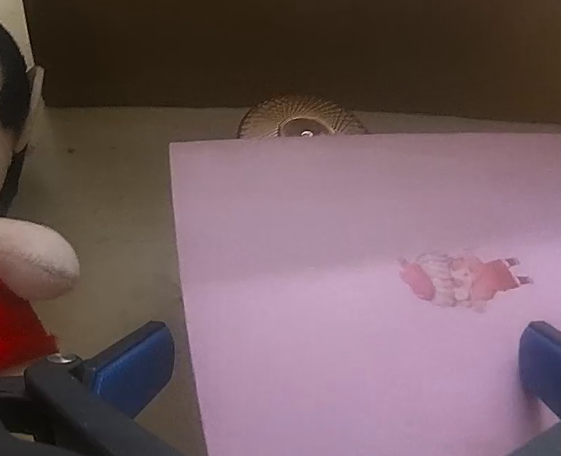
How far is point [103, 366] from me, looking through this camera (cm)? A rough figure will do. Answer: About 11cm.
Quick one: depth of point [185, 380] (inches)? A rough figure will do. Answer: About 8in.
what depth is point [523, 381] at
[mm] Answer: About 131mm.
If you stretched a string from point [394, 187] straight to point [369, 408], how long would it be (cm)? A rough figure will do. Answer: About 7cm.
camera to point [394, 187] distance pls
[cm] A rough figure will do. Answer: About 17cm.
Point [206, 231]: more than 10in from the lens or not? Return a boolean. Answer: False
